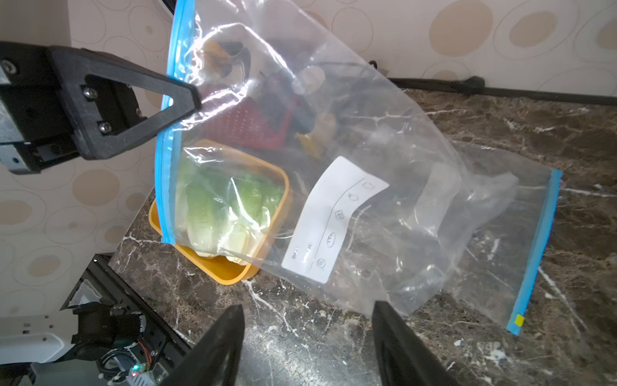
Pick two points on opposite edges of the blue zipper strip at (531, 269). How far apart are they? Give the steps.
Real size: about 26.6 cm
Edges: (513, 333), (560, 170)
Size in the image = sqrt((560 - 513)^2 + (333 - 170)^2) = 170 px
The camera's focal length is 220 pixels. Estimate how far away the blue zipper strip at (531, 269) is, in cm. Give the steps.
Depth = focal length * real size / size in the image = 220 * 26.6 / 170 = 34.4 cm
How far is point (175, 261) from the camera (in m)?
0.564
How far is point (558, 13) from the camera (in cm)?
34.6
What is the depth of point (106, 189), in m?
0.654
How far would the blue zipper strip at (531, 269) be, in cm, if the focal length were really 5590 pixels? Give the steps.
Depth = focal length * real size / size in the image = 5590 * 26.6 / 170 = 874.7 cm
